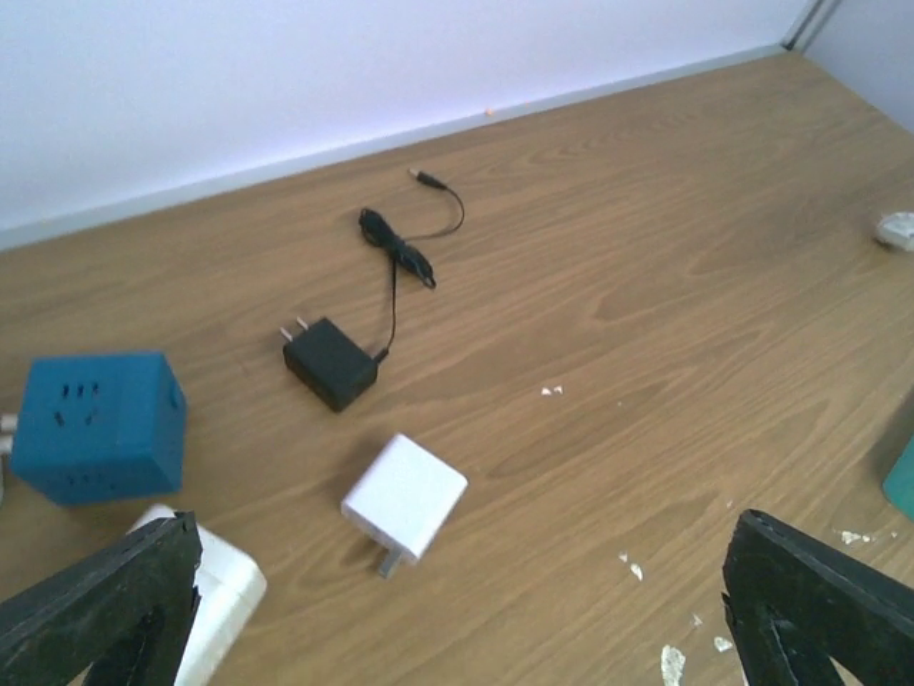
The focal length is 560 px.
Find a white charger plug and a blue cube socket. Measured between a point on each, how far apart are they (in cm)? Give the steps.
White charger plug: pixel (402, 500), depth ≈ 29.6 cm
Blue cube socket: pixel (103, 418), depth ≈ 26.0 cm
Gap in the image plane ≈ 14.5 cm
Depth gap = 29.6 - 26.0 = 3.6 cm
Straight-line distance = √(gap in the image plane² + depth gap²) = √(14.5² + 3.6²) = 14.9 cm
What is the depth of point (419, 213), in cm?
45.3
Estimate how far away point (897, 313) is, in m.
0.490
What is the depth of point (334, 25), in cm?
39.1
